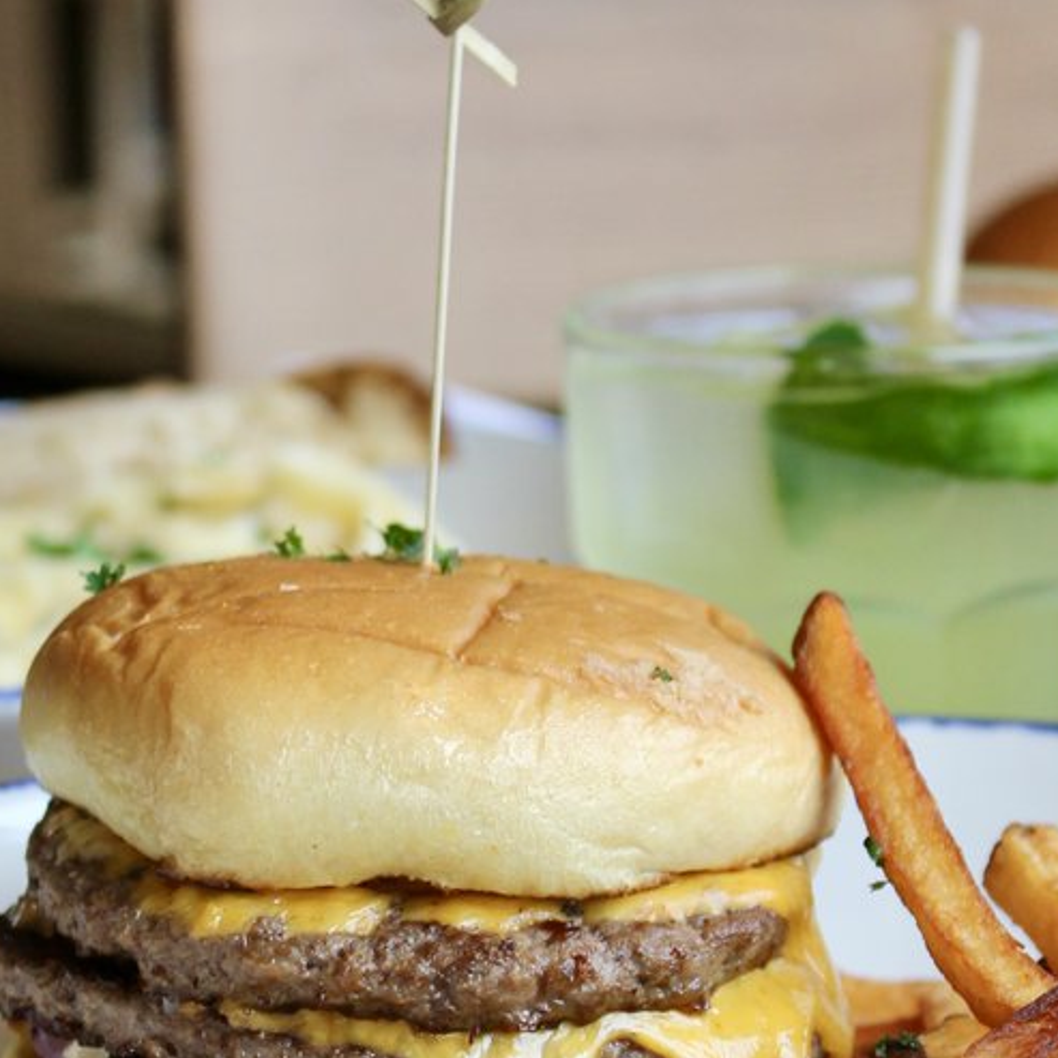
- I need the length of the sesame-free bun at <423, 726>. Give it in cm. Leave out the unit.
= 10.8
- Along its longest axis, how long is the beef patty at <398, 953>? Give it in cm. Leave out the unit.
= 9.9
